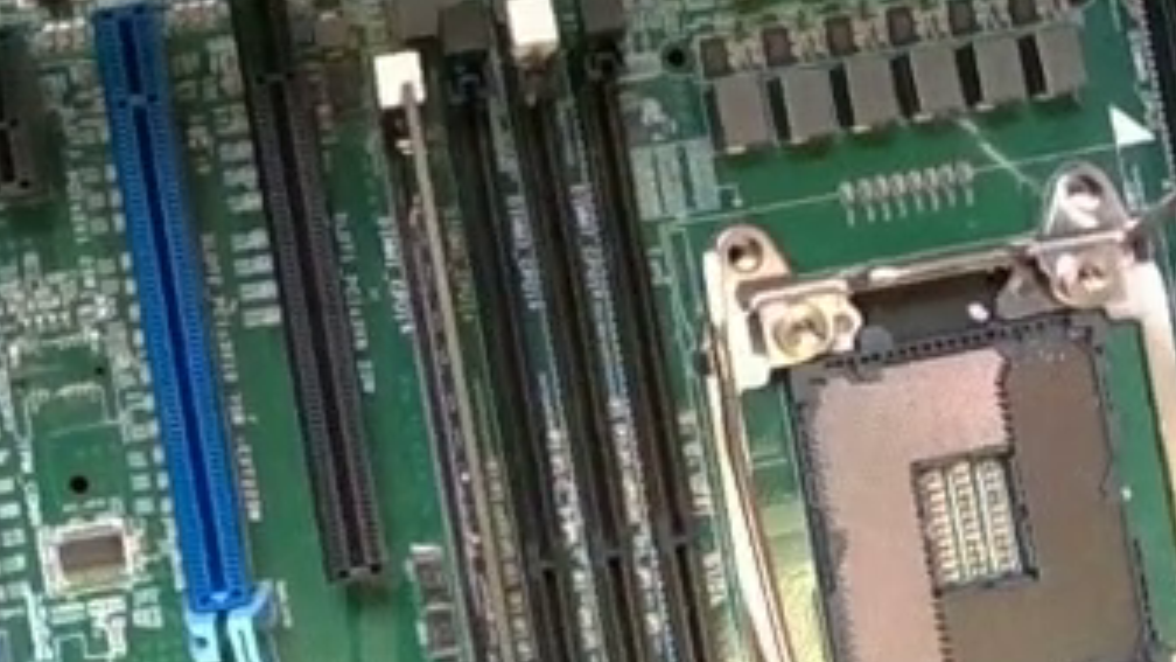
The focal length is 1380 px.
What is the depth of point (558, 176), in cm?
21.1
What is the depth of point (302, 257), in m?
0.20
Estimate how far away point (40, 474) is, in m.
0.21
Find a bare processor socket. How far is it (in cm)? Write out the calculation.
Location: (967, 534)
Opposite edges: (819, 553), (1122, 499)
Size in the image = √((1122 - 819)² + (553 - 499)²) = 308 px
True size ≈ 4.9 cm
Distance from the camera = focal length · true size / size in the image = 1380 · 4.9 / 308 = 22.0 cm
